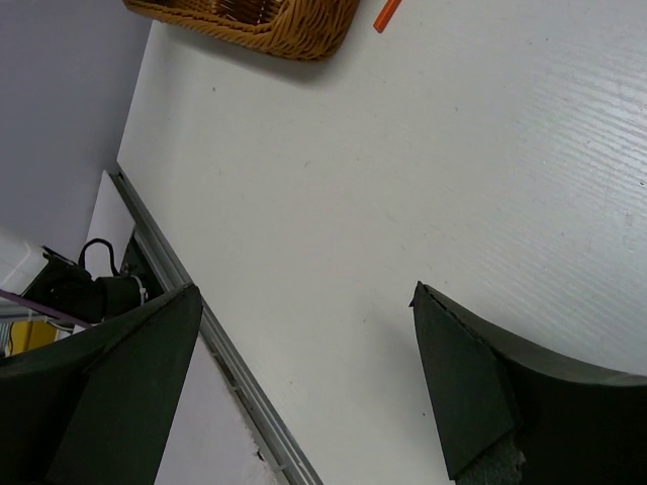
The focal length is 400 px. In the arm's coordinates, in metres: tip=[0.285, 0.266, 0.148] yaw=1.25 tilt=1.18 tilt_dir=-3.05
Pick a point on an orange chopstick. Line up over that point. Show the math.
Orange chopstick: pixel (380, 25)
Where the gripper would land: (462, 295)
Offset right in the image ≈ -0.048 m
Offset up in the image ≈ 0.199 m
Image right, in the arm's axes = (cos(yaw), sin(yaw)) = (cos(1.25), sin(1.25)) = (0.315, 0.949)
Image up, in the arm's axes = (-sin(yaw), cos(yaw)) = (-0.949, 0.315)
Move = offset right * image right + offset up * image up = -0.048 * (0.315, 0.949) + 0.199 * (-0.949, 0.315) = (-0.204, 0.017) m
Goal = tip + move = (0.285, 0.266) + (-0.204, 0.017) = (0.081, 0.283) m
Length of the move = sqrt((-0.204)^2 + 0.017^2) = 0.205 m
Lined up before moving (within 0.02 m)? 0.205 >= 0.02, so no
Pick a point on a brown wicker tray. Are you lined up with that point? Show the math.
Brown wicker tray: pixel (293, 29)
Where the gripper would land: (462, 295)
Offset right in the image ≈ -0.092 m
Offset up in the image ≈ 0.193 m
Image right, in the arm's axes = (cos(yaw), sin(yaw)) = (cos(1.25), sin(1.25)) = (0.315, 0.949)
Image up, in the arm's axes = (-sin(yaw), cos(yaw)) = (-0.949, 0.315)
Move = offset right * image right + offset up * image up = -0.092 * (0.315, 0.949) + 0.193 * (-0.949, 0.315) = (-0.212, -0.027) m
Goal = tip + move = (0.285, 0.266) + (-0.212, -0.027) = (0.073, 0.239) m
Length of the move = sqrt((-0.212)^2 + (-0.027)^2) = 0.214 m
Lined up (within 0.02 m)? 0.214 >= 0.02, so no
